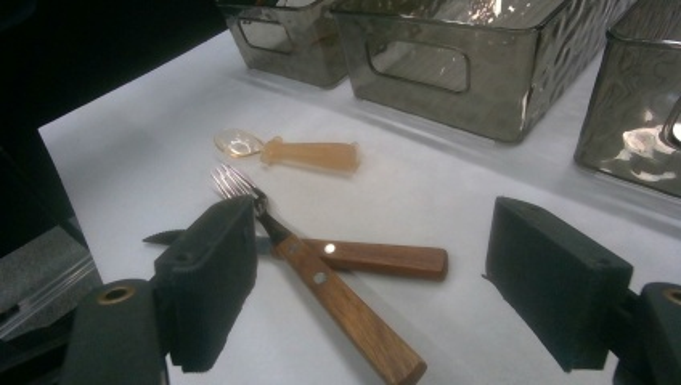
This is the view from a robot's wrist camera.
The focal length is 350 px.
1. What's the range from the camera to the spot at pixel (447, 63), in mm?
217 mm
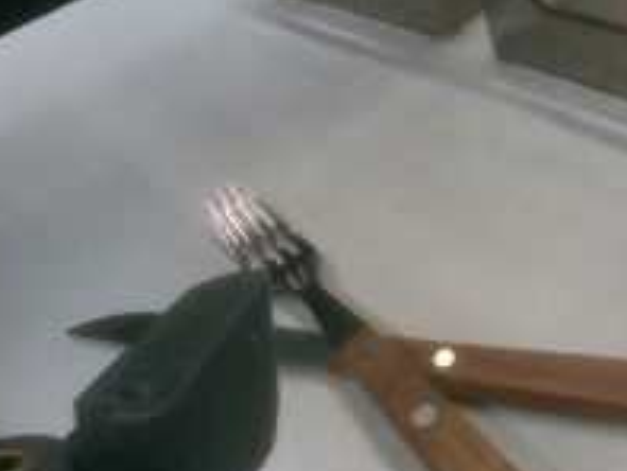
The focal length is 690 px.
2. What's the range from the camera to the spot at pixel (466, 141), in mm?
267 mm
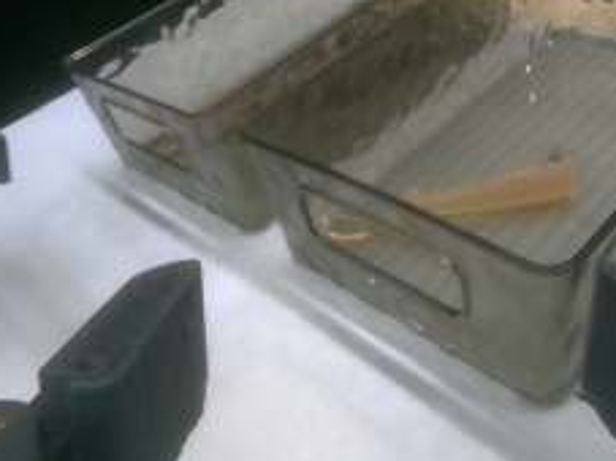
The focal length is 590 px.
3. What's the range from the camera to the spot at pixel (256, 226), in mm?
324 mm
